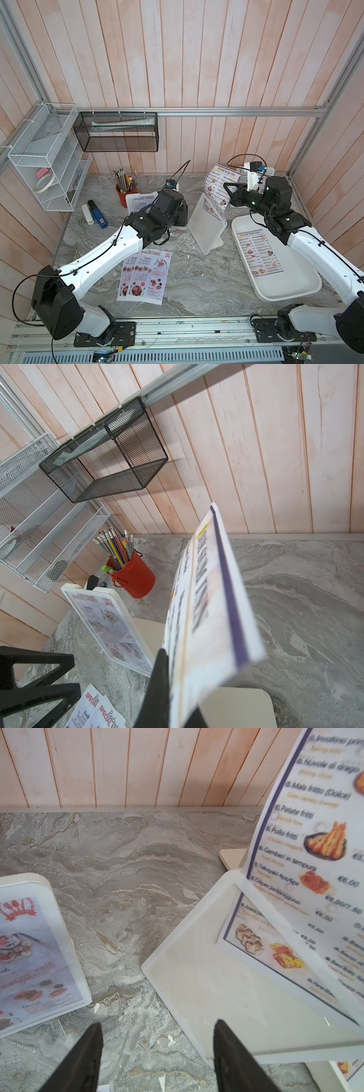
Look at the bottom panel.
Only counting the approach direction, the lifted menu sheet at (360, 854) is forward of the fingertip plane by 5.1 centimeters.
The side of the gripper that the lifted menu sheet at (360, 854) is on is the right.
